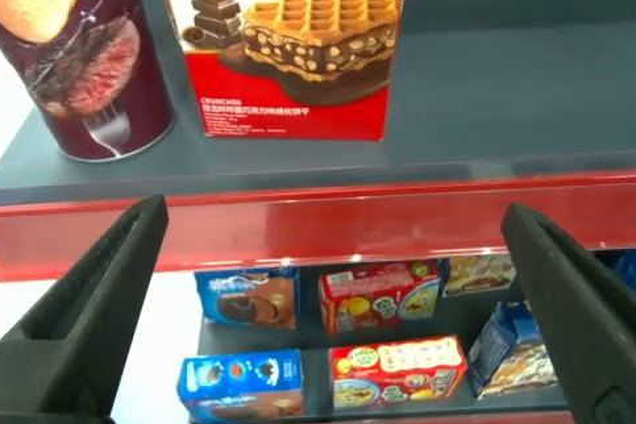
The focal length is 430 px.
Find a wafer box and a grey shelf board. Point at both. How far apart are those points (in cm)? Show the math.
Wafer box: pixel (290, 54), depth: about 19.0 cm
Grey shelf board: pixel (565, 87), depth: about 24.8 cm
Offset in the image plane: about 15.7 cm
Depth offset = 24.8 - 19.0 = 5.8 cm
Total distance = sqrt(offset in the image plane^2 + depth offset^2) = sqrt(15.7^2 + 5.8^2) = 16.7 cm
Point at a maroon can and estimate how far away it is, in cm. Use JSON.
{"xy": [73, 40], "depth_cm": 17.7}
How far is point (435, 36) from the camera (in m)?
0.29
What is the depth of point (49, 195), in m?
0.21
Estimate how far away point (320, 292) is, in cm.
55.3
